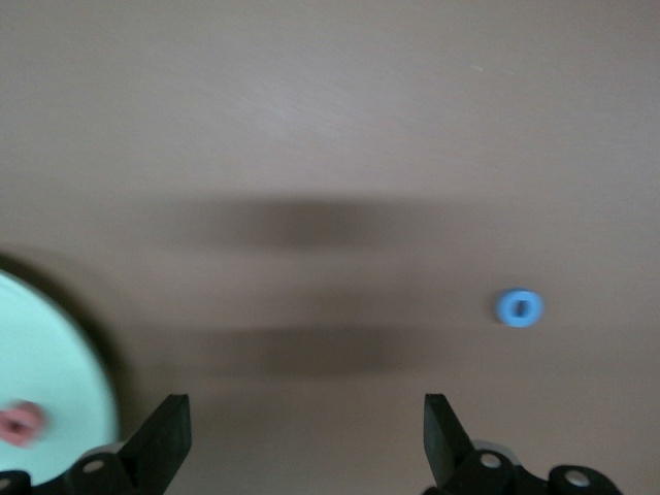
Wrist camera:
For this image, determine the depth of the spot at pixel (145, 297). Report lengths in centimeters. 23.8 centimetres.
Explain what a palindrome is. A palindrome is a word or phrase that reads the same forwards and backwards.
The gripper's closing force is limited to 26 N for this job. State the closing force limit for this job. 26 N
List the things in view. Turquoise disc, pink piece, blue ring-like piece, black gripper fingers
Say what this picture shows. It shows a gripper's view of a plain surface with a turquoise disc, a small pink piece on the disc, and a small blue ring-like piece.
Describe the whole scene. A plain greyish-brown surface is seen from above, with soft dark shadows across its middle. A pale turquoise disc holding a small pink piece is partly in view at the left, and a small blue ring-like piece lies on the right. Two black gripper fingers reach in from the bottom edge.
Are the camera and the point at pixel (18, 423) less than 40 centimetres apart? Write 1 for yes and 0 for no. 1
